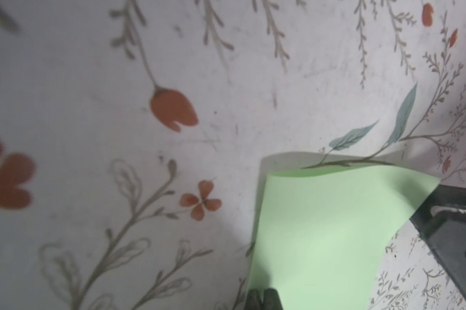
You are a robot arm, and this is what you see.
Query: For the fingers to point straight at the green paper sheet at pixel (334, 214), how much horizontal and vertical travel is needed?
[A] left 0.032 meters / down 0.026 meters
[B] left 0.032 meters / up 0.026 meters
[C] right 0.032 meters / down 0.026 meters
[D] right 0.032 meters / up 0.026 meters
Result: D
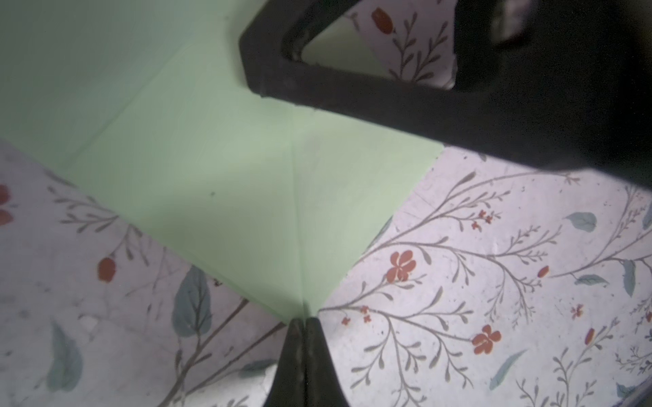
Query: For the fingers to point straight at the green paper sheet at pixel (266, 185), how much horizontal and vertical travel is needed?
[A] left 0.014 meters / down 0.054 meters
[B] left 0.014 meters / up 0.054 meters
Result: B
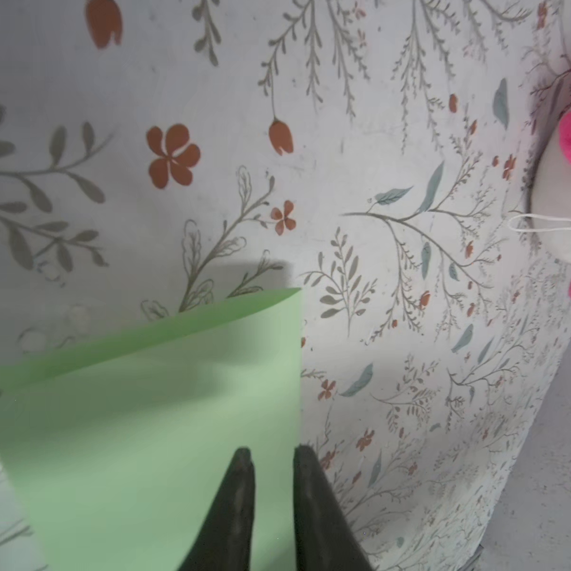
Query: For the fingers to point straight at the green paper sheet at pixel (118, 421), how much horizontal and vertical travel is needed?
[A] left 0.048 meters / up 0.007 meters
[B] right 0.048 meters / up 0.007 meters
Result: A
